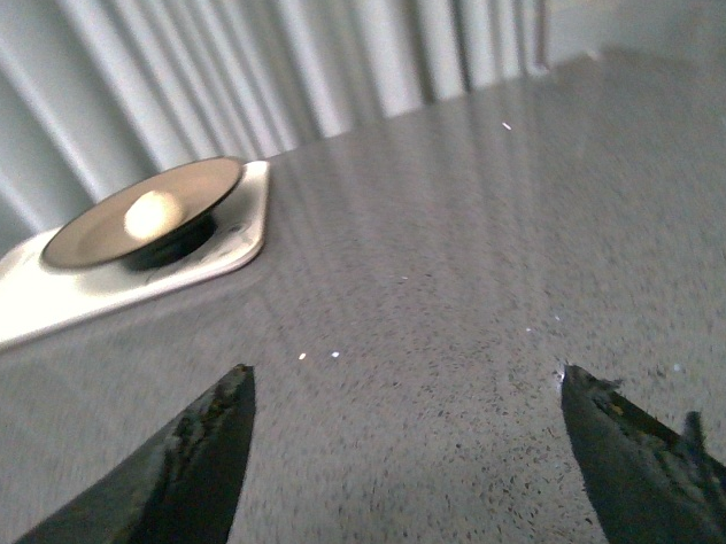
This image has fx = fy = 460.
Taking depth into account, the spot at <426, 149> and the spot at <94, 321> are 39 cm apart.
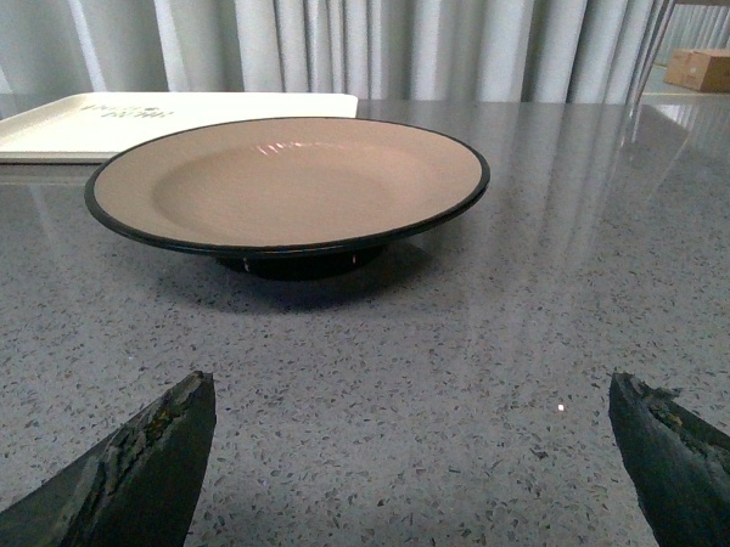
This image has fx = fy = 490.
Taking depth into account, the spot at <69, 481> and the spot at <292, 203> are 26 cm apart.
